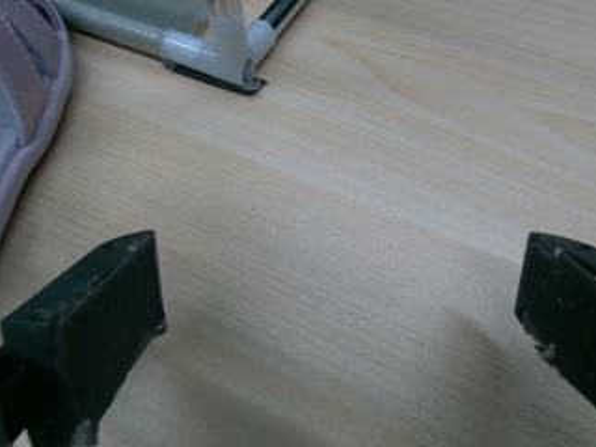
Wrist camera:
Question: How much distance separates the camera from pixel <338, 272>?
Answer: 115 millimeters, roughly.

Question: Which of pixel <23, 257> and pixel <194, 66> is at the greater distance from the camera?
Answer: Pixel <194, 66> lies farther out.

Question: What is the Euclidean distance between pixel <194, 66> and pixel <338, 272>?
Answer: Approximately 94 millimeters.

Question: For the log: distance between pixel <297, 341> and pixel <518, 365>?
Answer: approx 58 millimeters

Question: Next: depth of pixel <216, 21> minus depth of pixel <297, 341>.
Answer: Around 25 millimeters, I think.

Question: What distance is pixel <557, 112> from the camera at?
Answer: It's about 149 millimeters away.

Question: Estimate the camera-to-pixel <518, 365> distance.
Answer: Looks like 103 millimeters.

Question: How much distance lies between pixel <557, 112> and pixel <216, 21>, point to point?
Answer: My estimate is 127 millimeters.

